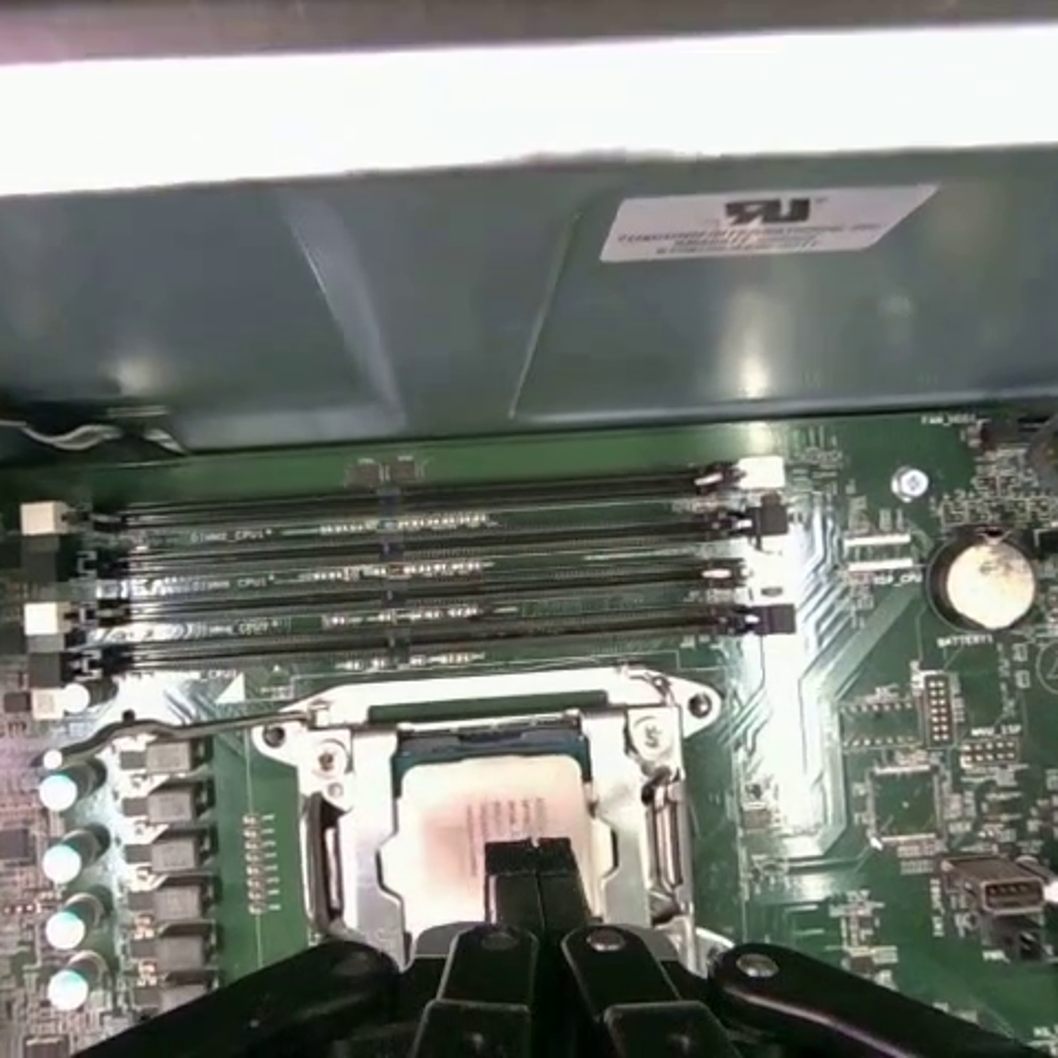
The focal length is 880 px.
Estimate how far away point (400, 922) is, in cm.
18.4
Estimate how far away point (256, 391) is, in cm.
15.7
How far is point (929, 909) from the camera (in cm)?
19.5
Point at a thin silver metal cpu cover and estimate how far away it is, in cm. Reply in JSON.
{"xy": [358, 823], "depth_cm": 18.5}
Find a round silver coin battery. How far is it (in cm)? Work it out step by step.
Location: (986, 578)
Opposite edges: (931, 583), (1037, 583)
Size in the image = 1037 - 931 = 106 px
True size ~ 2.3 cm
Distance = focal length * true size / size in the image = 880 * 2.3 / 106 = 19.1 cm
